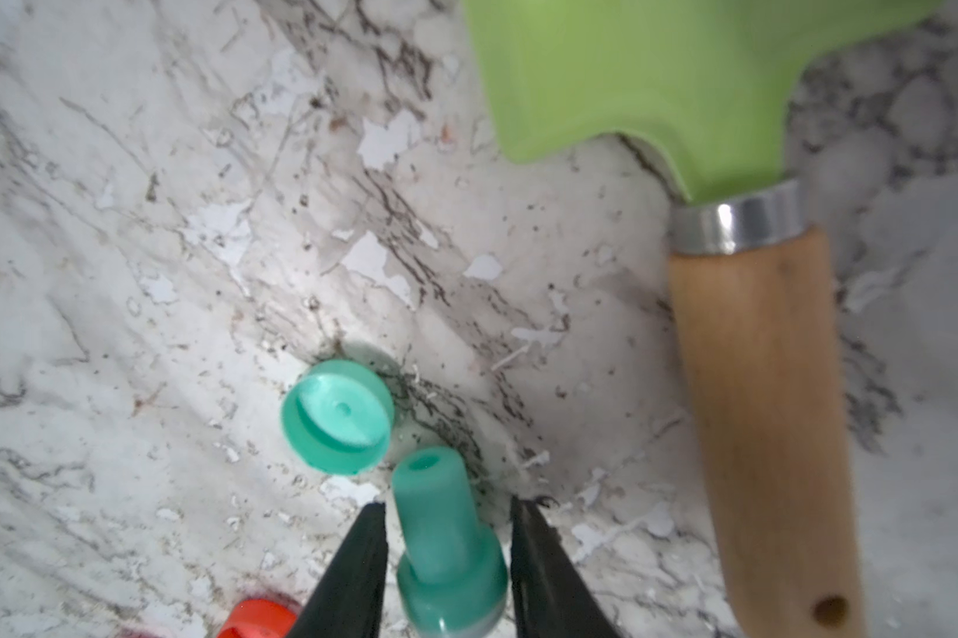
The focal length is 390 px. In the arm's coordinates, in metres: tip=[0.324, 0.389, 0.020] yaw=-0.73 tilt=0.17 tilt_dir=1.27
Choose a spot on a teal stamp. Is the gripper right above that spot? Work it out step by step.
Teal stamp: pixel (441, 538)
Where the gripper would land: (440, 528)
Offset right in the picture: about 0.001 m
Offset up in the picture: about 0.006 m, ignoring height (the point only appears below the landing spot because of the viewpoint)
Picture right, in the arm's axes = (cos(yaw), sin(yaw)) = (cos(-0.73), sin(-0.73)) = (0.745, -0.667)
Picture up, in the arm's axes = (-sin(yaw), cos(yaw)) = (0.667, 0.745)
Move = offset right * picture right + offset up * picture up = 0.001 * (0.745, -0.667) + 0.006 * (0.667, 0.745) = (0.005, 0.004) m
New position = tip + move = (0.324, 0.389) + (0.005, 0.004) = (0.329, 0.393) m
Distance to move = sqrt(0.005^2 + 0.004^2) = 0.006 m
Lined up (within 0.02 m)? 0.006 < 0.02, so yes
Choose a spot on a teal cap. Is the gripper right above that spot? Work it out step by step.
Teal cap: pixel (338, 417)
Where the gripper would land: (440, 528)
Offset right in the picture: about -0.026 m
Offset up in the picture: about 0.022 m
Picture right, in the arm's axes = (cos(yaw), sin(yaw)) = (cos(-0.73), sin(-0.73)) = (0.745, -0.667)
Picture up, in the arm's axes = (-sin(yaw), cos(yaw)) = (0.667, 0.745)
Move = offset right * picture right + offset up * picture up = -0.026 * (0.745, -0.667) + 0.022 * (0.667, 0.745) = (-0.005, 0.034) m
New position = tip + move = (0.324, 0.389) + (-0.005, 0.034) = (0.319, 0.423) m
Distance to move = sqrt((-0.005)^2 + 0.034^2) = 0.034 m
Lined up (within 0.02 m)? 0.034 >= 0.02, so no
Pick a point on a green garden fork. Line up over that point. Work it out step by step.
Green garden fork: pixel (693, 48)
Where the gripper would land: (440, 528)
Offset right in the picture: about 0.040 m
Offset up in the picture: about 0.095 m
Picture right, in the arm's axes = (cos(yaw), sin(yaw)) = (cos(-0.73), sin(-0.73)) = (0.745, -0.667)
Picture up, in the arm's axes = (-sin(yaw), cos(yaw)) = (0.667, 0.745)
Move = offset right * picture right + offset up * picture up = 0.040 * (0.745, -0.667) + 0.095 * (0.667, 0.745) = (0.093, 0.044) m
New position = tip + move = (0.324, 0.389) + (0.093, 0.044) = (0.417, 0.433) m
Distance to move = sqrt(0.093^2 + 0.044^2) = 0.103 m
Lined up to begin with (within 0.02 m)? 0.103 >= 0.02, so no
